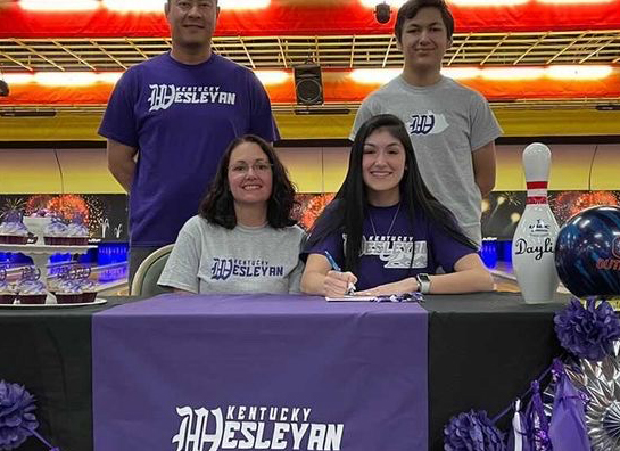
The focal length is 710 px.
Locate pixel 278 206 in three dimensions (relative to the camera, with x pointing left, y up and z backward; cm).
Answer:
(9, 5, -208)

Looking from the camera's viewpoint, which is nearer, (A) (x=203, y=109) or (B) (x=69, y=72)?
(A) (x=203, y=109)

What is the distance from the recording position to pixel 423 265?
1.90 m

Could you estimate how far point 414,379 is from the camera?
4.26 feet

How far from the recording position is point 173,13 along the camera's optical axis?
7.73 feet

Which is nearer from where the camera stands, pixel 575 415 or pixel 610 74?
pixel 575 415

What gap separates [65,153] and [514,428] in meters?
11.3

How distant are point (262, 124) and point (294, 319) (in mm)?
1357

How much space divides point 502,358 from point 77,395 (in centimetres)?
79

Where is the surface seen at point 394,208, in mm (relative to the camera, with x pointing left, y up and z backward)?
(-232, 45, -1960)

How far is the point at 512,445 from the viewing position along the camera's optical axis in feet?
4.10

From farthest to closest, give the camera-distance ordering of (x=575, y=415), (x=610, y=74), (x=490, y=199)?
(x=490, y=199) → (x=610, y=74) → (x=575, y=415)

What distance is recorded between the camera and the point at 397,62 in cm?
877

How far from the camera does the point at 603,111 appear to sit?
33.8ft

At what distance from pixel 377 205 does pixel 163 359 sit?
0.85 m

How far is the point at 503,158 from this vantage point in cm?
1105

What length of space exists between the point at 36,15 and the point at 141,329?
526 cm

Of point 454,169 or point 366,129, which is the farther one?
point 454,169

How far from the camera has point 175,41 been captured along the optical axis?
2.41m

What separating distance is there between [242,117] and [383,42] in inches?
221

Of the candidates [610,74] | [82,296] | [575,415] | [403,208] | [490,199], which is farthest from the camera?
[490,199]

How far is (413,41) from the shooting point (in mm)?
2394

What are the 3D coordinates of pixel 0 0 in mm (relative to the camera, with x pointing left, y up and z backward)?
(2536, 1842, -5884)
